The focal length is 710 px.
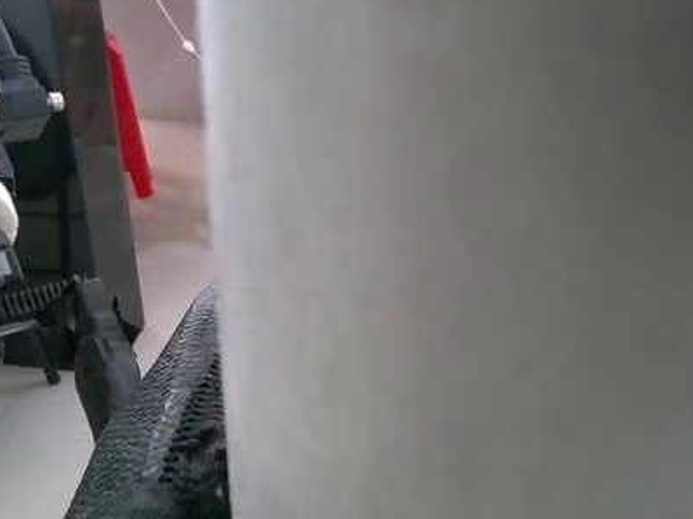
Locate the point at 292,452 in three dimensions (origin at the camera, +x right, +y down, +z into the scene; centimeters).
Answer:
(-0.4, 1.5, 5.8)

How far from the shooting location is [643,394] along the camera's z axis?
0.160 ft

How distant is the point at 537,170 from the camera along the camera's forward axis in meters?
0.04

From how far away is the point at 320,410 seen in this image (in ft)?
0.18

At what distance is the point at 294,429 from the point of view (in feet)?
0.19

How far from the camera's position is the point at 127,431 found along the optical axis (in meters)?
0.07

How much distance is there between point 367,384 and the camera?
5.2cm

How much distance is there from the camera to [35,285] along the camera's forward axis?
0.22 m

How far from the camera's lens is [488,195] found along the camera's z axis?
0.04 m

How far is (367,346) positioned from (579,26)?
25mm

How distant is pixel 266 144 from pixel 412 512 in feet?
0.10

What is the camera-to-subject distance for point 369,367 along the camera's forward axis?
0.05m

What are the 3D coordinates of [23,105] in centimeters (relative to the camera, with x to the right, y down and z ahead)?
(-9.1, -4.4, 19.7)

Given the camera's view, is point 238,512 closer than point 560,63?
No

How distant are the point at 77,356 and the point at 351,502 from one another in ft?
0.60

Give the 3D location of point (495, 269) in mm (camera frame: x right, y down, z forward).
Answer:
(10, 1, 46)

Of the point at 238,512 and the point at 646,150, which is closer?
the point at 646,150

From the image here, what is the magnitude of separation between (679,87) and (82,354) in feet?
0.68

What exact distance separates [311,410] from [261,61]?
0.03 meters
